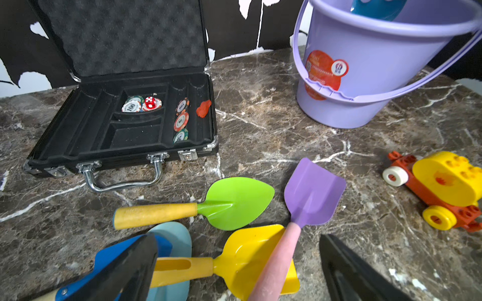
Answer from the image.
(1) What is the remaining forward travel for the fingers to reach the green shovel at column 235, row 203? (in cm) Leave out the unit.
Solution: 12.7
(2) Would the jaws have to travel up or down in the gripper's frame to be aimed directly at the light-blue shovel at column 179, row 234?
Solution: down
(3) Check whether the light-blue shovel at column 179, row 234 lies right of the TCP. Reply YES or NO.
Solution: NO
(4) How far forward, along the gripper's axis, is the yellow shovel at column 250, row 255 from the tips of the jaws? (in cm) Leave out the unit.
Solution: 7.1
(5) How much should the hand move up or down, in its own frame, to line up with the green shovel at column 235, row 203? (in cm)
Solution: down 9.8
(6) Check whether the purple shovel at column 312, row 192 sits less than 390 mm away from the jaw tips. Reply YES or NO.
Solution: YES
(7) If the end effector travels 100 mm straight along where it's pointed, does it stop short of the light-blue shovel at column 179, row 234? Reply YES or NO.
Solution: NO
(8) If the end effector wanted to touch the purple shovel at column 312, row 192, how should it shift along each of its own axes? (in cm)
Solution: right 11.6 / down 8.8 / forward 13.7
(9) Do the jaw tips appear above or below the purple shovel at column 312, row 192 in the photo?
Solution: below
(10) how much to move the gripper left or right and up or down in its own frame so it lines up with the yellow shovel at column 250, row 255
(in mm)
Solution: right 18 / down 127
